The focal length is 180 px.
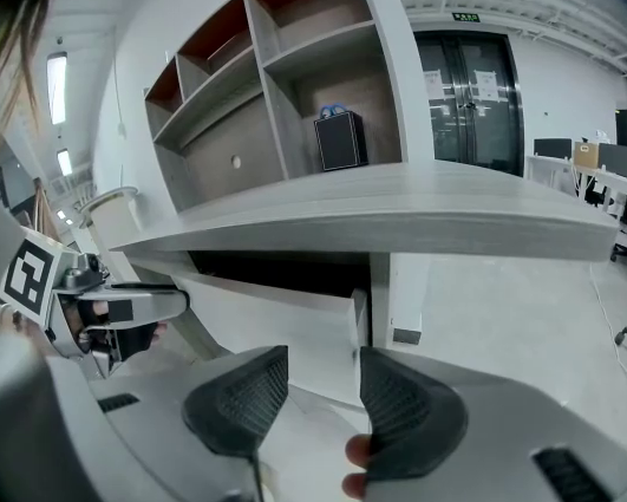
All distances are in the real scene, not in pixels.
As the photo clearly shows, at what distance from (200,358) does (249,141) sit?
1.07 m

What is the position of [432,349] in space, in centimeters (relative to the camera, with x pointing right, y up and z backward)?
(50.6, -41.2, -60.7)

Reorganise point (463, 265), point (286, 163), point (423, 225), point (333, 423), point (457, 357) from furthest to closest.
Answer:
point (463, 265)
point (457, 357)
point (333, 423)
point (286, 163)
point (423, 225)

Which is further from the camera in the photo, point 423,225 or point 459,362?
point 459,362

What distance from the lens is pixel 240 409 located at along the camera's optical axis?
59 mm

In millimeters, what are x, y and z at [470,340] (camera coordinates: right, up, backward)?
(689, -386, -569)

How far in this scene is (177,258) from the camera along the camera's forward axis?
211 mm

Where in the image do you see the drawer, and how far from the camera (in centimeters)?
(280,321), 10.9 centimeters

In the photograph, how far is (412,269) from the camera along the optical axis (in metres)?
0.52

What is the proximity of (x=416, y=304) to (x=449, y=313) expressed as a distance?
14.68 inches

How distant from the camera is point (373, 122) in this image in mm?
369

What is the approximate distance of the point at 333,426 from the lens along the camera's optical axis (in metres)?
0.45

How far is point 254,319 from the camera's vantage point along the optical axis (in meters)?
0.12

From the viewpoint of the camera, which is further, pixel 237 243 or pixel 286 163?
pixel 286 163

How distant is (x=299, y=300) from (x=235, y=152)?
0.67m

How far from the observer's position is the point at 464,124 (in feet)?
6.07

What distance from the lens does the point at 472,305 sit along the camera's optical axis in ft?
2.37

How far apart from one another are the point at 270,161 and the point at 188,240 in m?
0.52
